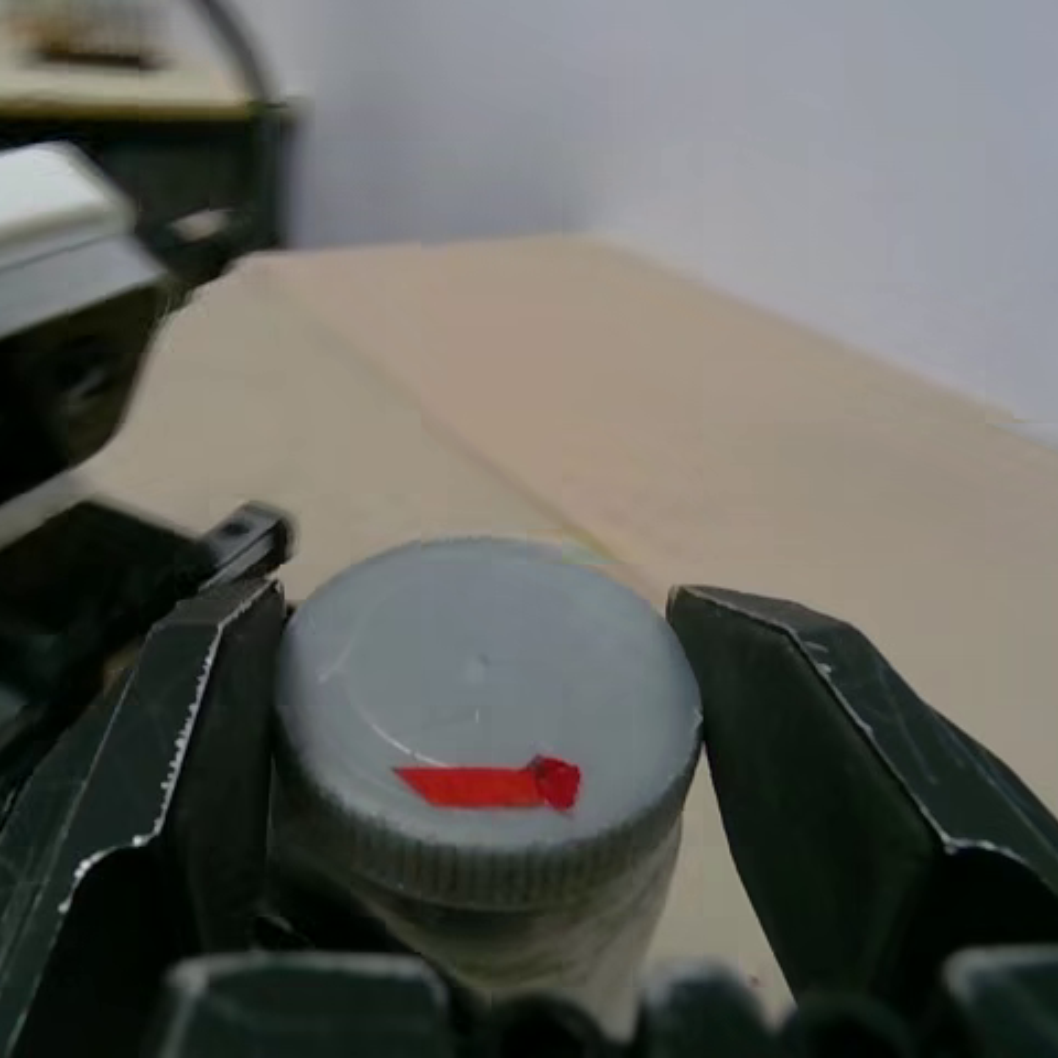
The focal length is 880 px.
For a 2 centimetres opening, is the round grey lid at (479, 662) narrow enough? Nope.
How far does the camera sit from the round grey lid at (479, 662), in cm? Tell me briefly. About 9.2 centimetres.
